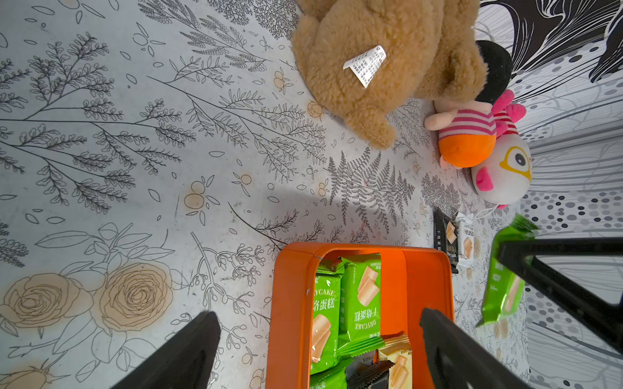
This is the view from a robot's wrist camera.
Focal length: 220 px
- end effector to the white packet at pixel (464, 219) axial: 25.1cm
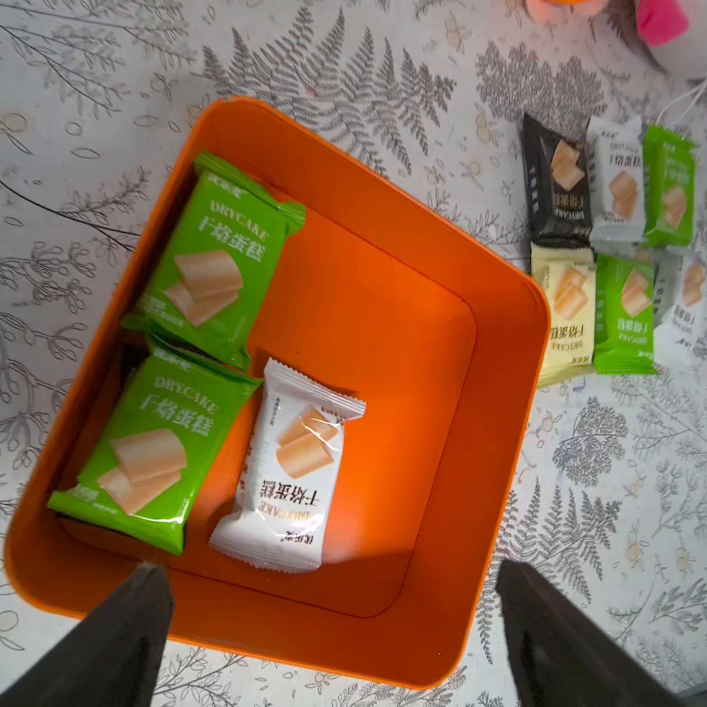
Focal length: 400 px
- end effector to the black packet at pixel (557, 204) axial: 21.3cm
